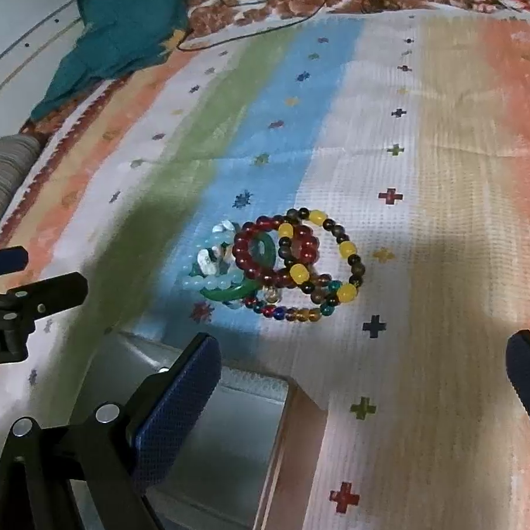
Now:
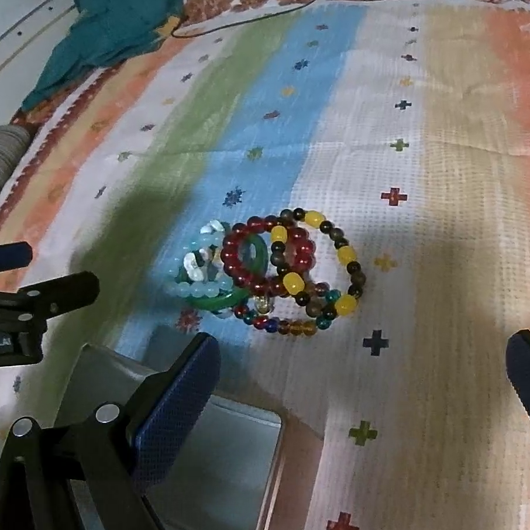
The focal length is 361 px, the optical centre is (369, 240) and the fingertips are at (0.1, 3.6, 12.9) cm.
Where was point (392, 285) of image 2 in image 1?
[389, 275]
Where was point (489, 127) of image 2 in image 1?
[479, 132]
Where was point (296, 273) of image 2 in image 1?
[301, 264]
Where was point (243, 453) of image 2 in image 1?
[249, 429]
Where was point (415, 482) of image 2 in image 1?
[411, 452]
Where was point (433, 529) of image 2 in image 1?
[429, 497]
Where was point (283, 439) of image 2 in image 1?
[286, 417]
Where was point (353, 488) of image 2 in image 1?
[353, 459]
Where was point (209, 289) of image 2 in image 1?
[221, 282]
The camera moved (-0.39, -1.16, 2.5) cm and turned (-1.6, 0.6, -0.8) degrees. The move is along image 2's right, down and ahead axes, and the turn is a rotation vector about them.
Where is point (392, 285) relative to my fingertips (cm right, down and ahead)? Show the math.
In image 1: (389, 275)
Lens distortion: small
With the camera's turn undone = (389, 275) rotated by (1.6, -0.6, 0.8) degrees = (385, 265)
Parallax in y = 265 - 285 = -20 px
Pixels from centre = 265 - 240 = 25 px
Depth = (focal length * move down - pixels from centre * move ahead) / parallax = (361 * (-1.16) - 25 * 2.5) / (-20) = (-418.76 - 62.5) / (-20) = -481.26 / (-20) = 24.1 cm
Right of the camera = (x - centre x) * depth / focal length = (392 - 369) * 24.1 / 361 = 1.5 cm
Down from the camera = (y - centre y) * depth / focal length = (285 - 240) * 24.1 / 361 = 3.0 cm
Offset = (right, down, depth) - fingertips = (1.5, 3.0, 24.1) - (0.1, 3.6, 12.9) = (1.4, -0.6, 11.2) cm
Would the fingertips close on that exact spot? no
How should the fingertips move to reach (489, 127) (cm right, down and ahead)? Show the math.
In image 1: (479, 132)
Lens distortion: too large to triangulate
Depth by eye ~ 31.5 cm
Right of the camera ~ 11.3 cm
Down from the camera ~ -10.6 cm
Offset = (right, down, depth) - fingertips = (11.3, -10.6, 31.5) - (0.1, 3.6, 12.9) = (11.2, -14.2, 18.6) cm
Would the fingertips close on that exact spot? no
